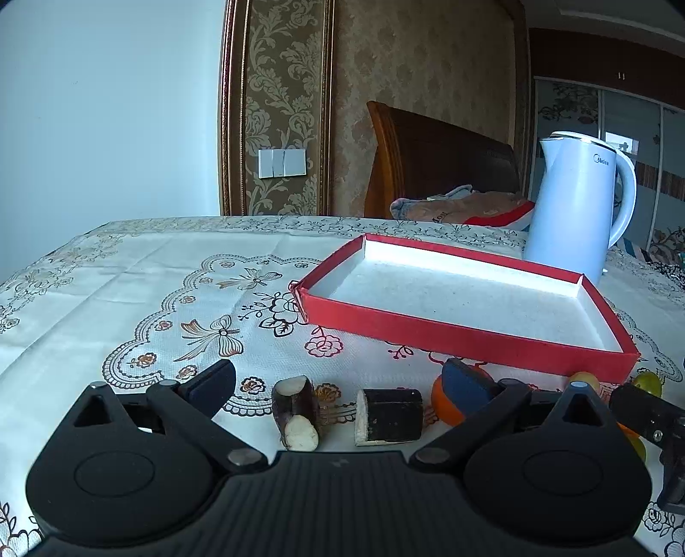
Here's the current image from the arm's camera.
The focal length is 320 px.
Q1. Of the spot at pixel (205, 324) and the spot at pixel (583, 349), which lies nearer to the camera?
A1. spot at pixel (583, 349)

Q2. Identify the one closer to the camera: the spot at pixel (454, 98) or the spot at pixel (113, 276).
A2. spot at pixel (113, 276)

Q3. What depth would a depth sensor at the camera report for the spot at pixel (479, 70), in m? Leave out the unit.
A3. 1.693

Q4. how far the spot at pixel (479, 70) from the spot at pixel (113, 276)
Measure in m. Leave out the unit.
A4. 2.359

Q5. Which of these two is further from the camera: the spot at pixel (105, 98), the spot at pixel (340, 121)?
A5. spot at pixel (340, 121)

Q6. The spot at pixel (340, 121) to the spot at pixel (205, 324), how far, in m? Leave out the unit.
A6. 1.069

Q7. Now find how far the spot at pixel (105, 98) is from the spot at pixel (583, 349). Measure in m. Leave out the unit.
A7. 1.088

